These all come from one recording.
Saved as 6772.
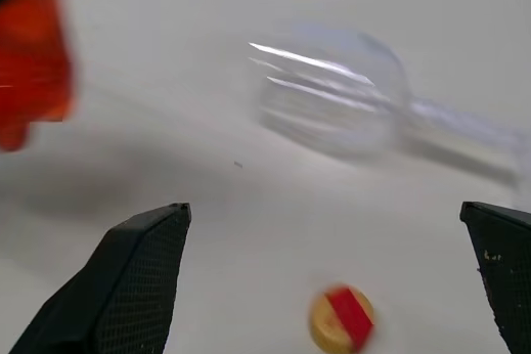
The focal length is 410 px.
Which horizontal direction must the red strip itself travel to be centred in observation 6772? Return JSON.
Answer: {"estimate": "left"}
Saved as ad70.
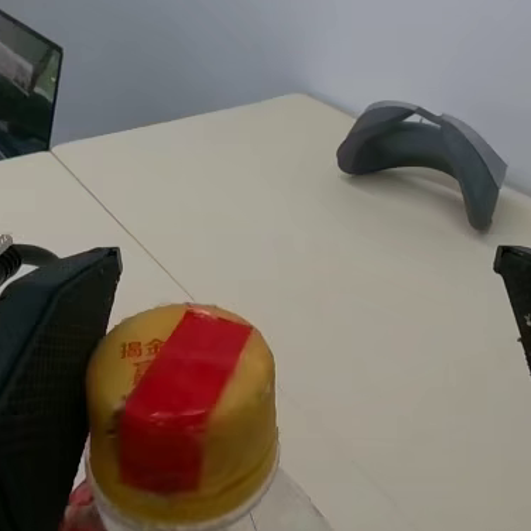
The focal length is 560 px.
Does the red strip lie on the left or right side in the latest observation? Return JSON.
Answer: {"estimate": "left"}
